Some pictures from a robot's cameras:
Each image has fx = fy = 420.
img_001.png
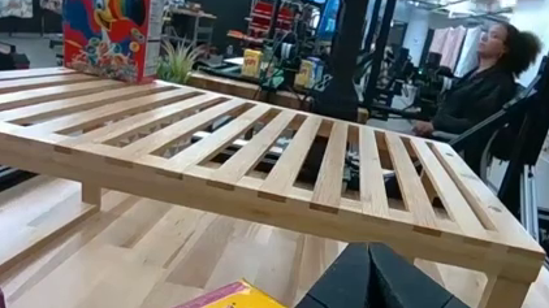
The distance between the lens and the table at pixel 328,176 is 27.3 centimeters.
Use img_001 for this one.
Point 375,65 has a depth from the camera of 205.6 centimeters.
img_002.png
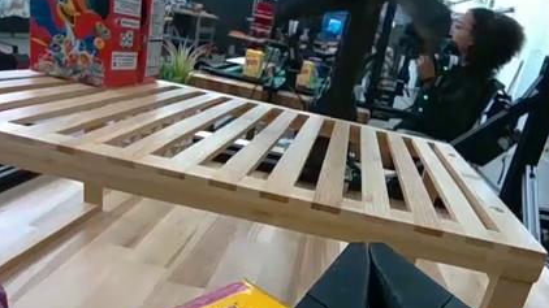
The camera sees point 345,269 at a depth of 8.4 centimeters.
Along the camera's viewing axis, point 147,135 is 29.8 centimeters out.
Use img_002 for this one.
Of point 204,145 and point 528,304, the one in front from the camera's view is point 204,145.
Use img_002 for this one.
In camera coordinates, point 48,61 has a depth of 39.3 centimeters.
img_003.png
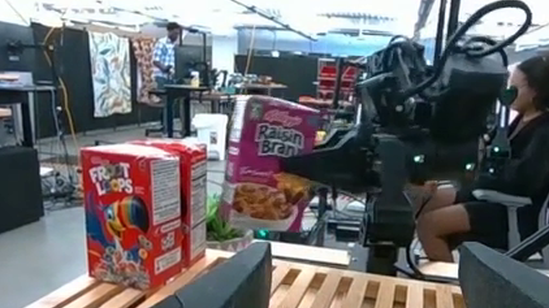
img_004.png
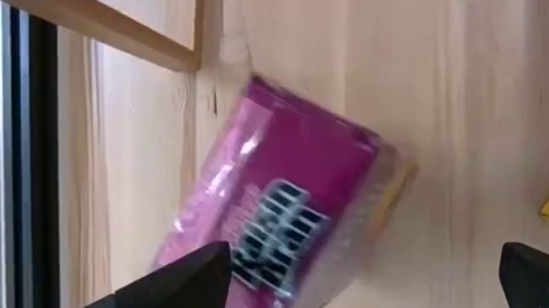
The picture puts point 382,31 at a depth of 22.7 centimeters.
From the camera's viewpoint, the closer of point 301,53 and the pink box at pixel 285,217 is the pink box at pixel 285,217.
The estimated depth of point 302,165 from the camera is 10.8 centimeters.
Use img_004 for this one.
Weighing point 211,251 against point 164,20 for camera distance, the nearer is point 211,251.
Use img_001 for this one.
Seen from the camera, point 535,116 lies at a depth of 70.2 centimeters.
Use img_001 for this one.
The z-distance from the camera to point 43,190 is 57.3 centimeters.
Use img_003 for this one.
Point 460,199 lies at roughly 175.8 centimeters from the camera.
